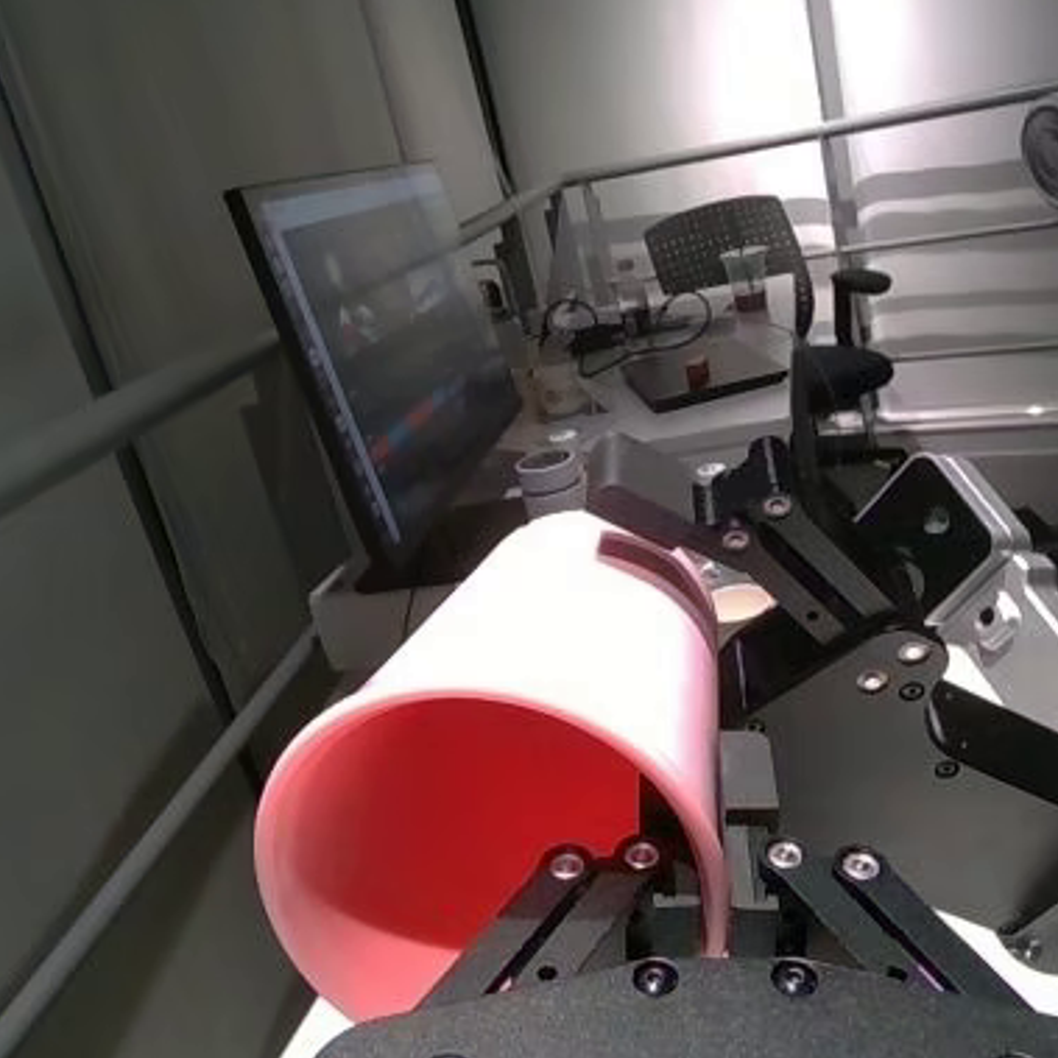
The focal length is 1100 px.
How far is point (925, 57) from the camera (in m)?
2.923
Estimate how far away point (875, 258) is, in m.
3.174
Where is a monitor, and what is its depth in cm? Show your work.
Location: (361, 263)
Edges: (327, 176), (454, 495)
Span in pixels = √((454 - 327)² + (495 - 176)²) = 343 px
Physical span ≈ 36.0 cm
Distance from the camera = focal length × physical span / span in pixels = 1100 × 36.0 / 343 = 115.5 cm
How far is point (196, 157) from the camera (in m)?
1.580
